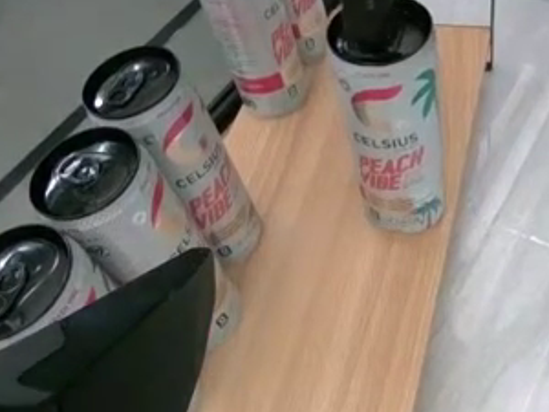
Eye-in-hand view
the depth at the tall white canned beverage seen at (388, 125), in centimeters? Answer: about 31.1 centimeters
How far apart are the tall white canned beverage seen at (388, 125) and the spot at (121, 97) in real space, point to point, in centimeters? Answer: about 14.1 centimeters
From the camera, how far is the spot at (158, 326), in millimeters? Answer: about 84 millimeters
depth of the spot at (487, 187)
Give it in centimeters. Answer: about 45.3 centimeters
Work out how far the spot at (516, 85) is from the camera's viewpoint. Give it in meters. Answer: about 0.506 meters
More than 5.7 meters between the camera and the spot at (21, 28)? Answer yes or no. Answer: no
